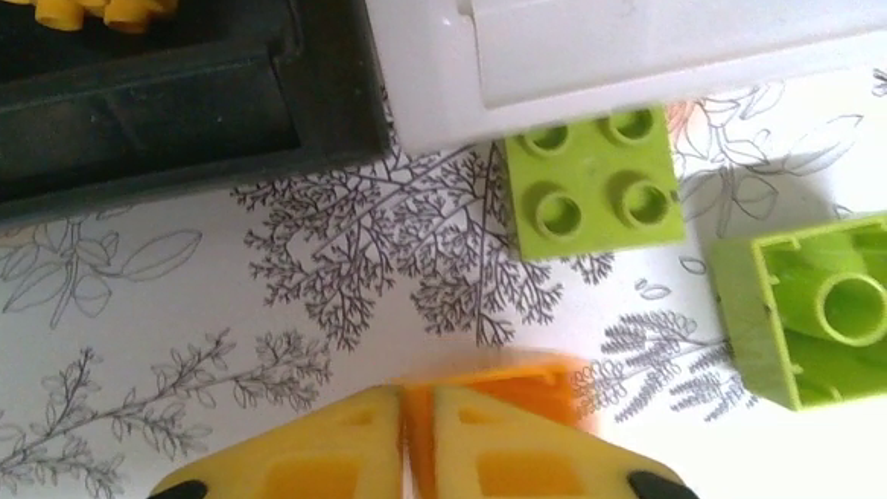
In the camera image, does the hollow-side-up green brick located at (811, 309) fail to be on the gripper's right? no
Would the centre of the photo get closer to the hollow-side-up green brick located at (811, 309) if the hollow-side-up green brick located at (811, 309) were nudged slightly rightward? no
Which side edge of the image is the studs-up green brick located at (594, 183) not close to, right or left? left
